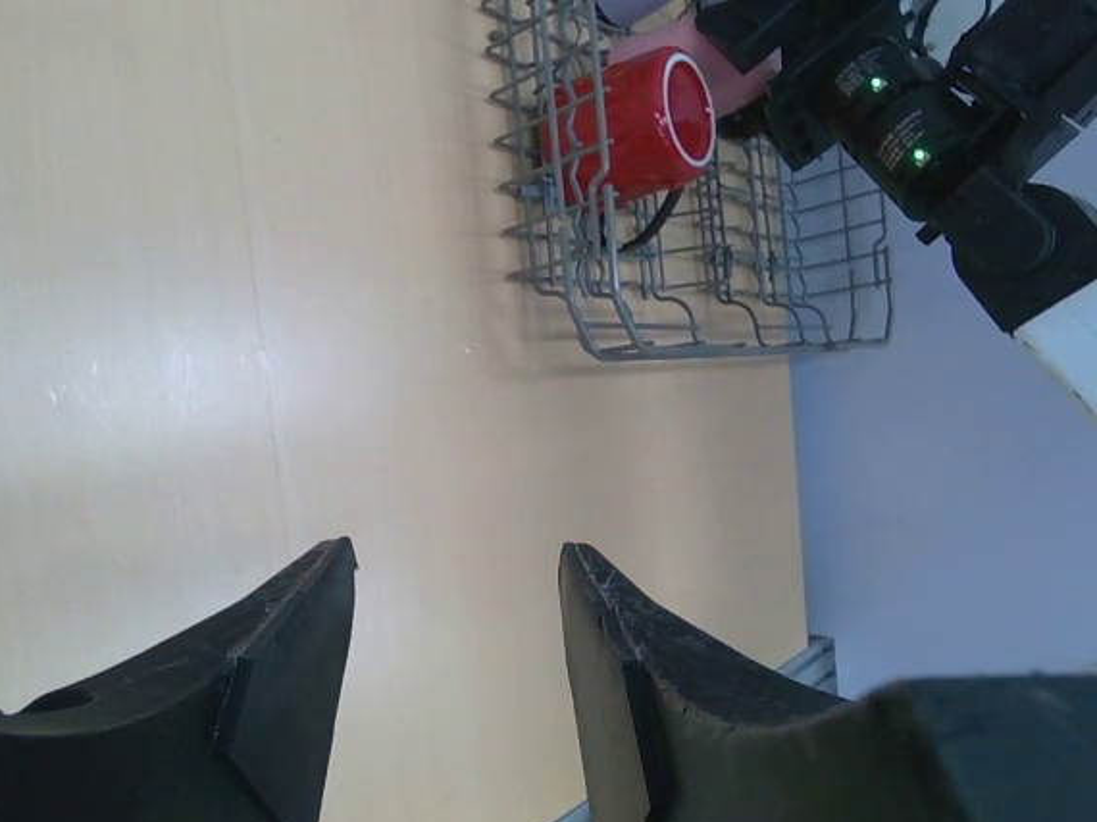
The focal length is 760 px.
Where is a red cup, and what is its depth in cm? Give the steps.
Location: (659, 101)
Opposite edges: (607, 69), (652, 193)
Size in the image = sqrt((652 - 607)^2 + (193 - 69)^2) = 132 px
Actual size: about 8.2 cm
Depth = focal length * actual size / size in the image = 760 * 8.2 / 132 = 47.2 cm
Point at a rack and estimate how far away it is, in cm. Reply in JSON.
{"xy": [770, 264], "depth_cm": 74.0}
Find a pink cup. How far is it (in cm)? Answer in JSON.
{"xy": [736, 87], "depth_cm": 49.5}
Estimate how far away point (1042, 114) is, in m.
0.36
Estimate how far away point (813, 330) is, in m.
0.78
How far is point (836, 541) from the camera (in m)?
0.80
